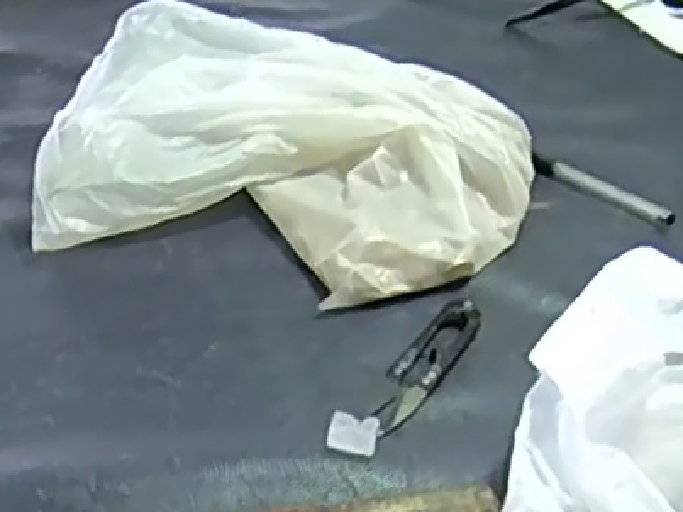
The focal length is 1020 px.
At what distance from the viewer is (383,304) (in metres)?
0.51

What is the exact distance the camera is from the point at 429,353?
475mm

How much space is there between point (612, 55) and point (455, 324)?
1.441 feet

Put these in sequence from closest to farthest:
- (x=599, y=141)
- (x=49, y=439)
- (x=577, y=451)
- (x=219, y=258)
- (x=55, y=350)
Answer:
(x=577, y=451), (x=49, y=439), (x=55, y=350), (x=219, y=258), (x=599, y=141)

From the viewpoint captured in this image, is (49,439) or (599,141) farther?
(599,141)

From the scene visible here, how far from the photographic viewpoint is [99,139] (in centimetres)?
52.7

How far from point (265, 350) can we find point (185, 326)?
0.04 m

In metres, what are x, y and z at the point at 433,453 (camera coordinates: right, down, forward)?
(0.037, 0.080, 0.414)

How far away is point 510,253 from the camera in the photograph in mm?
559

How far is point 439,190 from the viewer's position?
0.55 metres

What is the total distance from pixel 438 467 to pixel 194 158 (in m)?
0.23

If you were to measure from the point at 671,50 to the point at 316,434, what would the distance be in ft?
1.89

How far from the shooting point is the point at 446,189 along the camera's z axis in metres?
0.55

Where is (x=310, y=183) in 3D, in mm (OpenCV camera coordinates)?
(-17, -40, 565)

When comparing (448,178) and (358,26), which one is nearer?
(448,178)

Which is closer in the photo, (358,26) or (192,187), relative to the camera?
(192,187)

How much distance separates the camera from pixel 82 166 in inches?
20.47

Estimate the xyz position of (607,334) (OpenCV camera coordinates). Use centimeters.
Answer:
(9.8, 2.9, 38.6)

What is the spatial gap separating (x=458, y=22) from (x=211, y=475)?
0.55 m

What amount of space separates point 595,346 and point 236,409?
0.476 ft

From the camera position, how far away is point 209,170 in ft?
1.78

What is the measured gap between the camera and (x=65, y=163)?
0.52 metres

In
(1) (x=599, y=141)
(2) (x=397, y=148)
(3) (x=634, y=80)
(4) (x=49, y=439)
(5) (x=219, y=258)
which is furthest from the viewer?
(3) (x=634, y=80)
